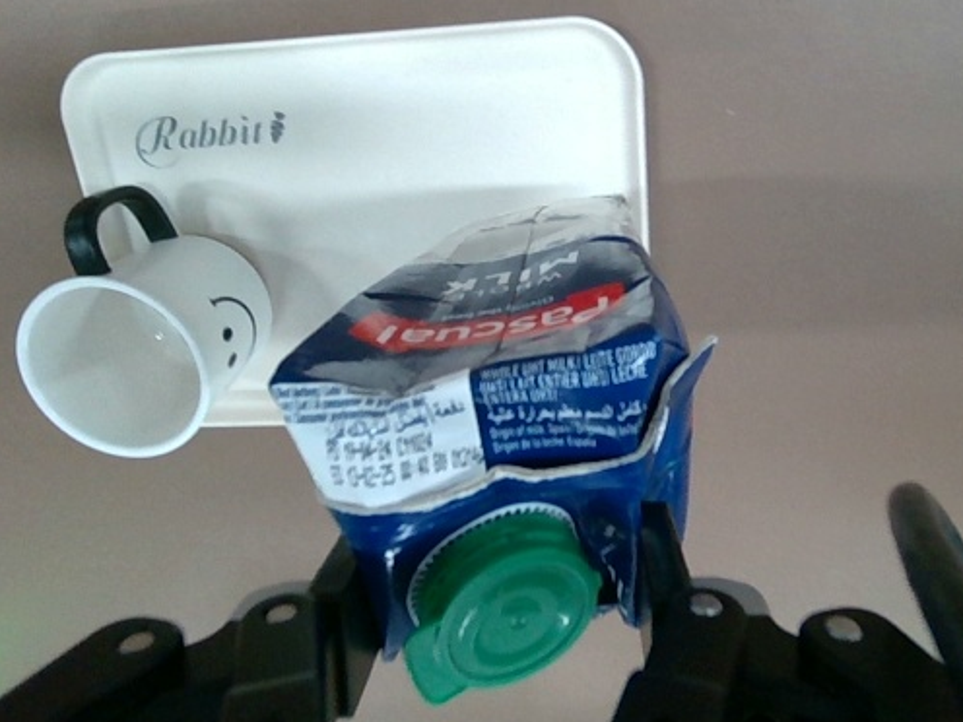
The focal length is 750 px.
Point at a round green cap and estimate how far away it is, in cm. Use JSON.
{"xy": [505, 620], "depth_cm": 12.8}
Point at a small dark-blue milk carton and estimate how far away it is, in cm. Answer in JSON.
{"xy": [499, 398], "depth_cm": 12.3}
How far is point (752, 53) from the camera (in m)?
0.372
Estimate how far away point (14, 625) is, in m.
0.535
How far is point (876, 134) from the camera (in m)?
0.381
